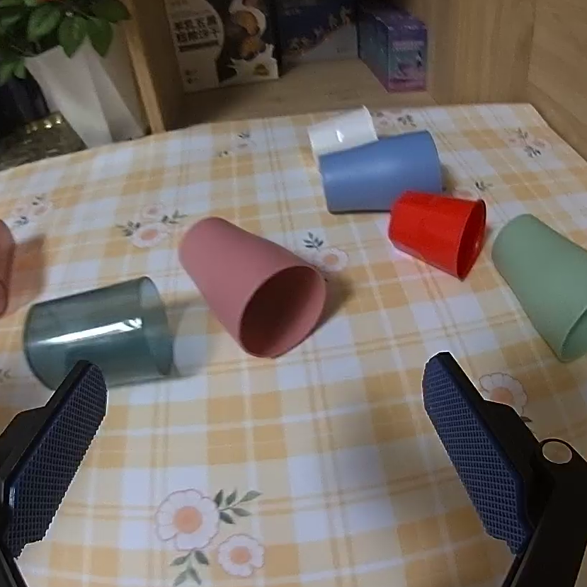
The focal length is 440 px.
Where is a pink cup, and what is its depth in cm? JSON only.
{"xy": [246, 261], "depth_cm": 27.7}
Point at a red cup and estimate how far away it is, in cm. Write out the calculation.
Pixel: (435, 229)
Edge pixels: (432, 266), (441, 196)
Size in the image = sqrt((441 - 432)^2 + (266 - 196)^2) = 71 px
Physical size ≈ 5.4 cm
Depth = focal length * physical size / size in the image = 440 * 5.4 / 71 = 33.5 cm
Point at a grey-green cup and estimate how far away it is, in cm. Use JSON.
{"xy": [572, 296], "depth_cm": 22.9}
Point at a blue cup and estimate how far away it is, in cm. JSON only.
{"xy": [364, 178], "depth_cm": 36.7}
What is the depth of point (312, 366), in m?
0.291
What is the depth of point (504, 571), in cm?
16.6
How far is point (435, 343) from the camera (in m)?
0.289
